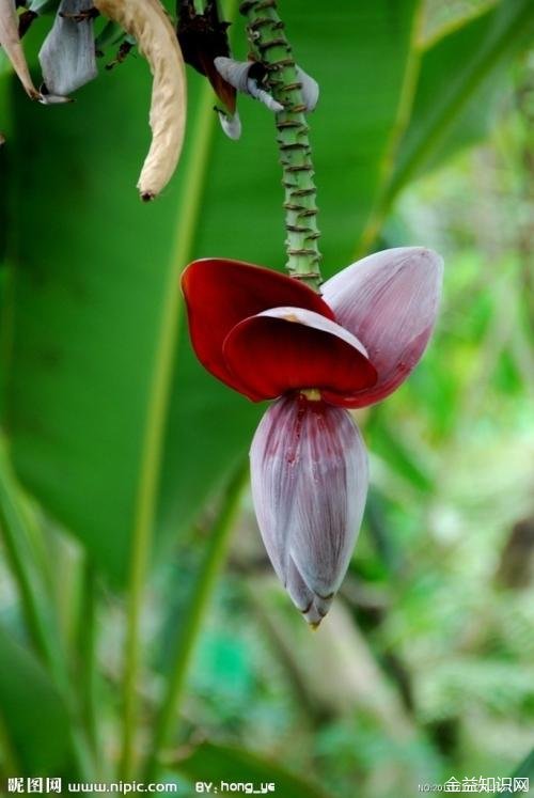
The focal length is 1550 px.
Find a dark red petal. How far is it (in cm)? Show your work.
Location: (296, 355)
Edge pixels: (223, 346), (374, 366)
Size in the image = √((374 − 223)² + (366 − 346)²) = 152 px
Physical size ≈ 11.5 cm
Depth = focal length × physical size ÷ size in the image = 1550 × 11.5 ÷ 152 = 117.3 cm
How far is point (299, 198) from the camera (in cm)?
111.9
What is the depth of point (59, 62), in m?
1.213
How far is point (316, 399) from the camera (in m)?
1.220
